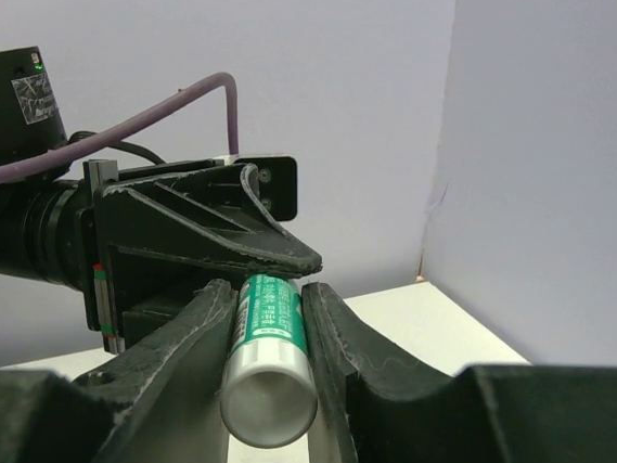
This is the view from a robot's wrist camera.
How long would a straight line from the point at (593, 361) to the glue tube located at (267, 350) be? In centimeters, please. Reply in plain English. The distance from the point at (593, 361) to the glue tube located at (267, 350) is 61.6cm.
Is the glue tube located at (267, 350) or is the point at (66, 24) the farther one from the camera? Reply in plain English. Between the point at (66, 24) and the glue tube located at (267, 350), the one that lies farther from the camera is the point at (66, 24).
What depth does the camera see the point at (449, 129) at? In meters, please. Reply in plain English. The point at (449, 129) appears at a camera distance of 0.757m.
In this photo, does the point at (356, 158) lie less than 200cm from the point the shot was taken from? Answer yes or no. yes
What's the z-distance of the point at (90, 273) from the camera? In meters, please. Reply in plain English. The camera is separated from the point at (90, 273) by 0.178m.
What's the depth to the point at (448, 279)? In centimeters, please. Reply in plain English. In this image, the depth of the point at (448, 279) is roughly 82.0cm.
